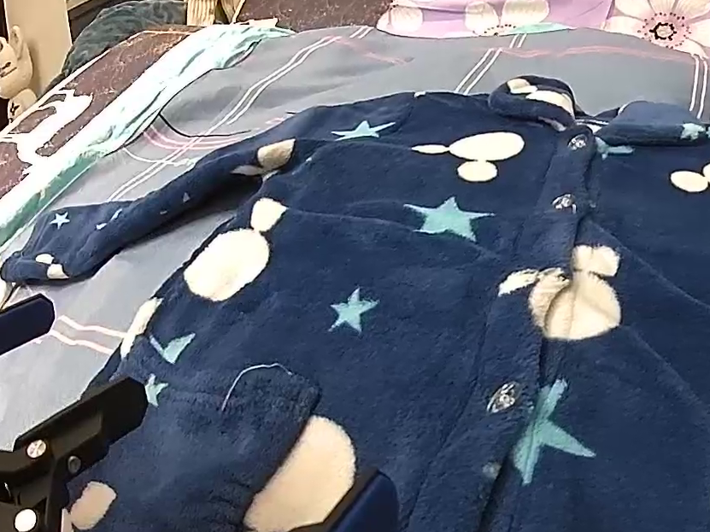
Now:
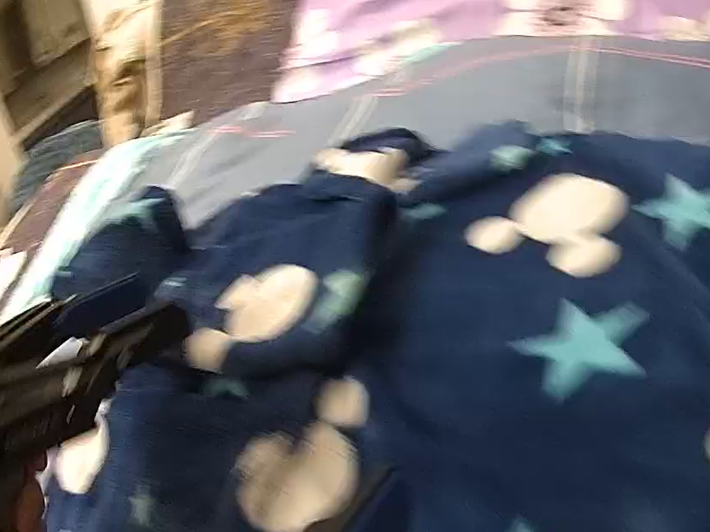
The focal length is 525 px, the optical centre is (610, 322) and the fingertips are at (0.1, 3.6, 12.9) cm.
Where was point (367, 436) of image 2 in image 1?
[621, 283]
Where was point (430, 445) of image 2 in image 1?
[677, 298]
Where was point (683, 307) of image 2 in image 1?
out of view
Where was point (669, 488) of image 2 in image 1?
out of view
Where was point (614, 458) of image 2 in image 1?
out of view
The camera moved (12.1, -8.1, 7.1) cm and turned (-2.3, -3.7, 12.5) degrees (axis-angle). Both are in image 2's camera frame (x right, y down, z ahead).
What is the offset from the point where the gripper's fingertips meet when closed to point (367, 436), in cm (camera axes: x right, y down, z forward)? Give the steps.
Same point in image 1: (621, 283)
Lens distortion: too large to triangulate
Estimated depth ≈ 19.6 cm
Right of the camera ≈ -10.0 cm
Down from the camera ≈ 4.7 cm
Offset = (right, down, depth) − fingertips = (-10.0, 4.7, 19.6) − (0.1, 3.6, 12.9) = (-10.1, 1.1, 6.7) cm
Is that point where the fingertips would close? no
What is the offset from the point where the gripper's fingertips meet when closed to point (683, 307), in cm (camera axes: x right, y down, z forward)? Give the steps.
Same point in image 1: out of view, so can't triangulate
Estimated depth ≈ 22.0 cm
Right of the camera = (x − centre x) × depth / focal length = (683 − 610) × 22.0 / 525 = 3.1 cm
Down from the camera = (y − centre y) × depth / focal length = (307 − 322) × 22.0 / 525 = -0.6 cm
Offset = (right, down, depth) − fingertips = (3.1, -0.6, 22.0) − (0.1, 3.6, 12.9) = (3.0, -4.2, 9.1) cm
Is that point where the fingertips would close? no
